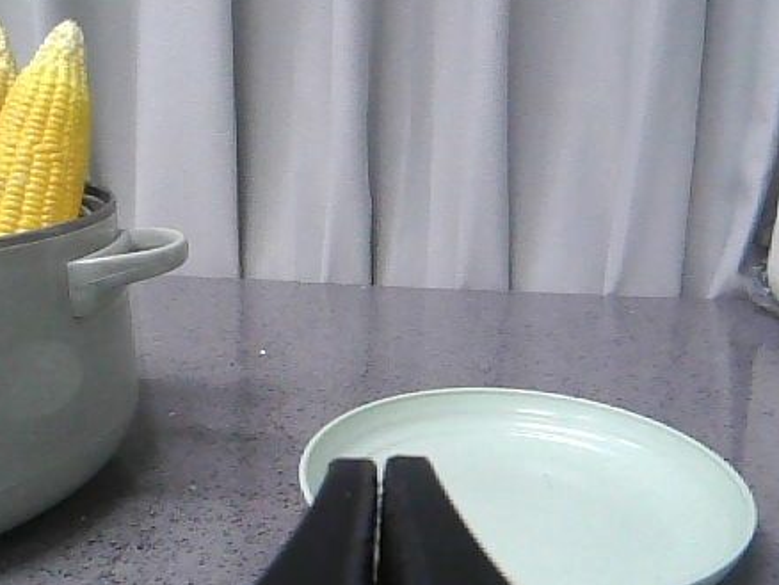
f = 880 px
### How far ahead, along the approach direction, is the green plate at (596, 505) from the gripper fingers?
Approx. 0.247 meters.

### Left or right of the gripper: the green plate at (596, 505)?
Right, as far as I can tell.

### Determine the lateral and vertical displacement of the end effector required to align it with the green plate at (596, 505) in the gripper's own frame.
Go 0.101 meters right and 0.166 meters down.

